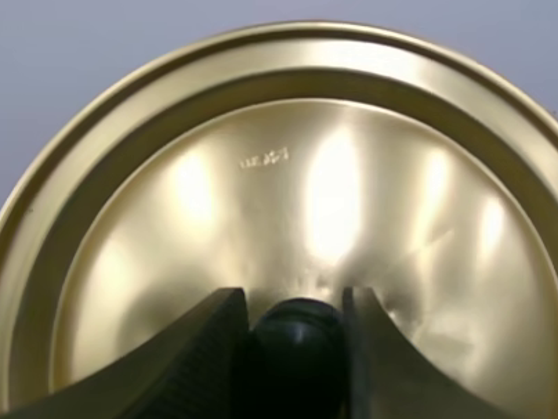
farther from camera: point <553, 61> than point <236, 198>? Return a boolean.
True

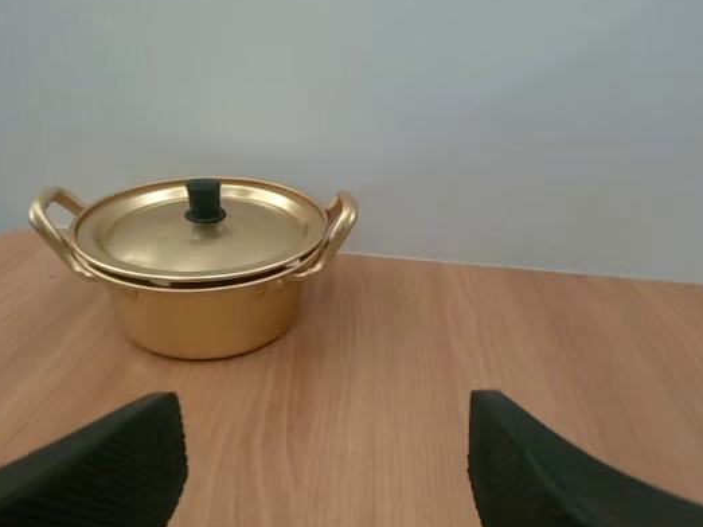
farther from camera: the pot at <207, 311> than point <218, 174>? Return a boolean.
False

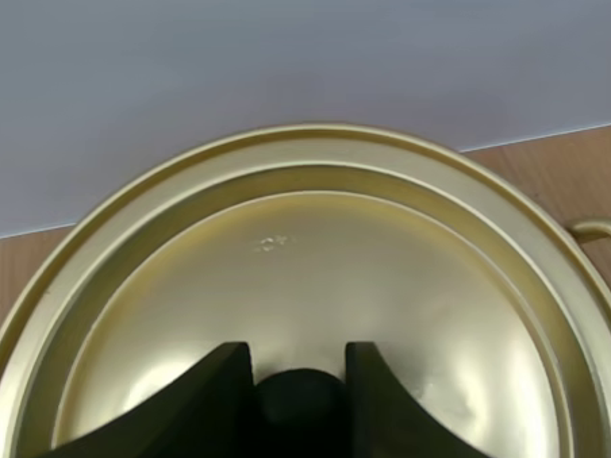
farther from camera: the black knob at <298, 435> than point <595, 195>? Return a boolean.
False

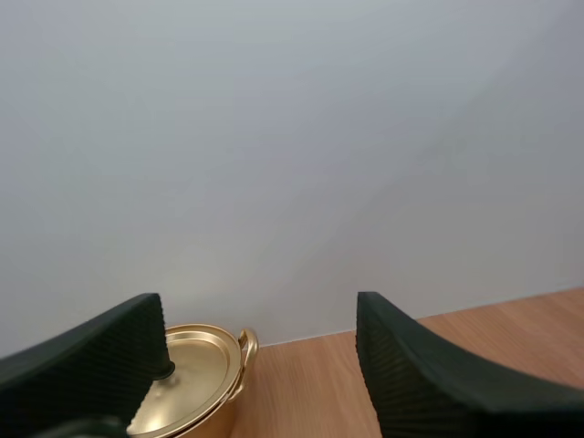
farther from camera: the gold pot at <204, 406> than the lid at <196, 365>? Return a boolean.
False

